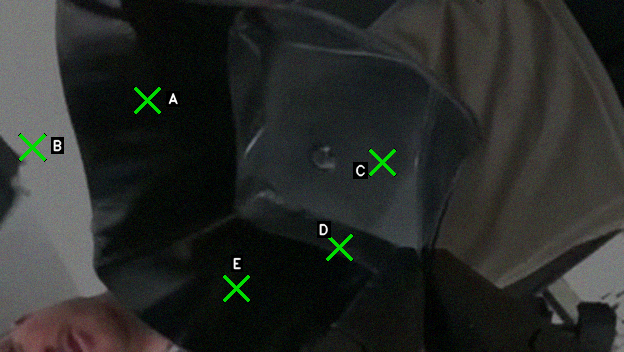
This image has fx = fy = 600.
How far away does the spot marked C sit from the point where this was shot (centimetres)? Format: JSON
{"value_cm": 12.8}

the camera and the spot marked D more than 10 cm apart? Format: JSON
{"value": true}

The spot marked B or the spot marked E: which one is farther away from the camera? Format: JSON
{"value": "spot marked B"}

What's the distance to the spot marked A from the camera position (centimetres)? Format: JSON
{"value_cm": 14.0}

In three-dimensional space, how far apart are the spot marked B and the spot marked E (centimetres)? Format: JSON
{"value_cm": 412.0}

